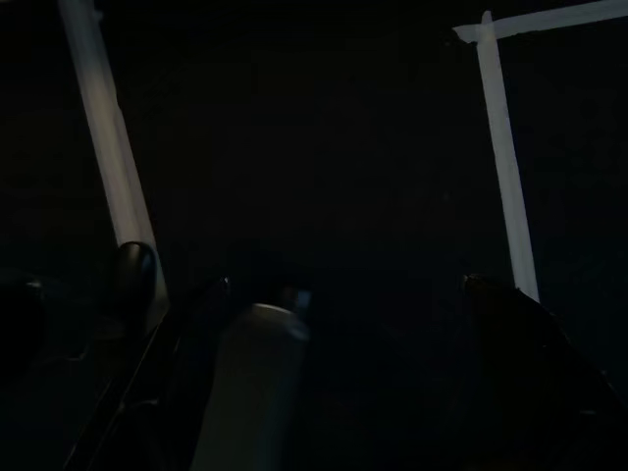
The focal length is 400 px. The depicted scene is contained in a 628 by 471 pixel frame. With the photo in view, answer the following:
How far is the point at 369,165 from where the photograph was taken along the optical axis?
0.68 metres

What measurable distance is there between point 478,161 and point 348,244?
0.27 meters

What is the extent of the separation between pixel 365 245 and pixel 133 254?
376 millimetres

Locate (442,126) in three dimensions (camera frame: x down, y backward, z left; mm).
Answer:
(-177, -682, -222)

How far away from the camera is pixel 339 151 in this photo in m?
0.68

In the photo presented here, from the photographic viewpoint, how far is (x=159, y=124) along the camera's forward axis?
26.70 inches

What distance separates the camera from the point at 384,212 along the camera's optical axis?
67.8 cm

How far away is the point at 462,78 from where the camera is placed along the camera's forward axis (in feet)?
2.24

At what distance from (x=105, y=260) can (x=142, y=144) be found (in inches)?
8.13

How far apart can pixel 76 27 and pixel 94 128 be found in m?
0.17

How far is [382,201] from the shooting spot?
0.68 m

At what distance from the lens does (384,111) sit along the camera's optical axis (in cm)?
67.9

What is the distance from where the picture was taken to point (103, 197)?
673mm

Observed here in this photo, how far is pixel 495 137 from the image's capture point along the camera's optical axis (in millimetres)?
684

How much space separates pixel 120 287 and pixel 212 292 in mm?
579

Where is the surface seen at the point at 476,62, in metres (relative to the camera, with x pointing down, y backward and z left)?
(-0.287, -0.683, -0.282)

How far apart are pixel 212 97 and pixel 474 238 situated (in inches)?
20.13

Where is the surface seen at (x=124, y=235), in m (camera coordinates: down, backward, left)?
(0.011, -0.672, 0.321)
